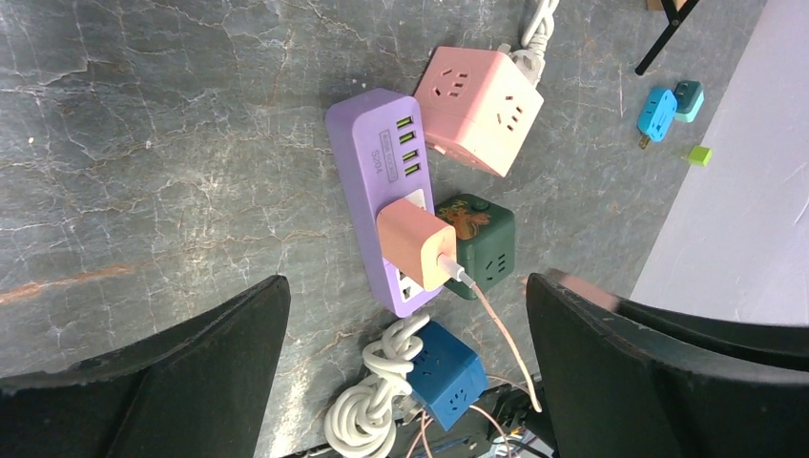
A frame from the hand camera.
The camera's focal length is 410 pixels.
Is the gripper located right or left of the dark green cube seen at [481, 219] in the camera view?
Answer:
left
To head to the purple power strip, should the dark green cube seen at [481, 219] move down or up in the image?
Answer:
up
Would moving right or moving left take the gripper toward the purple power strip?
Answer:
left
